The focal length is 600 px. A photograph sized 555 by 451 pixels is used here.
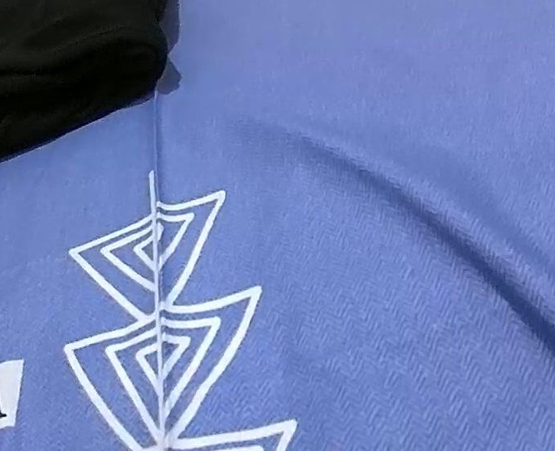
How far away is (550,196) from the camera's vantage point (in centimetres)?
20.6

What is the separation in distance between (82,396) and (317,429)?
8.7 centimetres

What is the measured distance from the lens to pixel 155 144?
0.287m

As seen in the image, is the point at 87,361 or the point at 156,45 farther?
the point at 156,45

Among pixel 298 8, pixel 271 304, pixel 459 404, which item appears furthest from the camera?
pixel 298 8

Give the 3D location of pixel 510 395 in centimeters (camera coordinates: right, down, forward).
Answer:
(7.4, 4.8, 16.6)

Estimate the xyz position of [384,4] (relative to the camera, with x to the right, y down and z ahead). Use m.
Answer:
(0.067, -0.128, 0.323)

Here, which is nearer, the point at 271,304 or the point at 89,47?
the point at 271,304

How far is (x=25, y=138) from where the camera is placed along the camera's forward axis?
321mm

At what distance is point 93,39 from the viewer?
0.300m

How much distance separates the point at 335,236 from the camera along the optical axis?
0.729 feet

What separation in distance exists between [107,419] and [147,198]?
4.24 inches

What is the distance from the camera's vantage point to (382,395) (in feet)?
0.581

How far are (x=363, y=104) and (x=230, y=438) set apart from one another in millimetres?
164

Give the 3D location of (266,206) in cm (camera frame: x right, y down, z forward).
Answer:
(-0.4, -0.8, 24.1)

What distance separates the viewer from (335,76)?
28.9 cm

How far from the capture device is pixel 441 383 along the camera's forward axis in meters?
0.174

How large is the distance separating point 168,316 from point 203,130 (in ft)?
0.352

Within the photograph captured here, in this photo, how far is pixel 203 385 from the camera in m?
0.192

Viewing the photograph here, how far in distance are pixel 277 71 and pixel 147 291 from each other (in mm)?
143

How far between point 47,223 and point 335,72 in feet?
0.535

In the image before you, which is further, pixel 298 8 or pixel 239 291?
pixel 298 8

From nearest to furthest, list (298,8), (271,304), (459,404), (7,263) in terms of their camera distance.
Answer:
(459,404) → (271,304) → (7,263) → (298,8)
